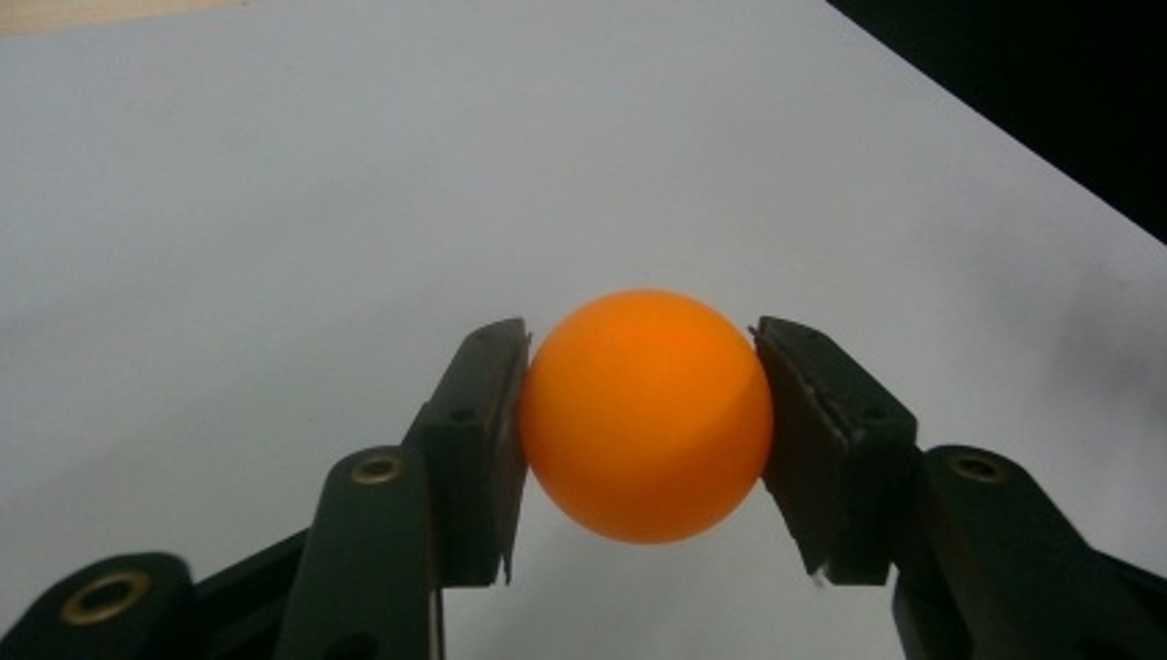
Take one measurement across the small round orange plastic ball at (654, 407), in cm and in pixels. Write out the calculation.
Real size ≈ 3.3 cm
Edges: (559, 503), (734, 328)
Apparent size = √((734 − 559)² + (503 − 328)²) = 247 px
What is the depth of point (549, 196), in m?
0.26
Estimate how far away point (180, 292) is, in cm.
18.8
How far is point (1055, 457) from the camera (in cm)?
26.4
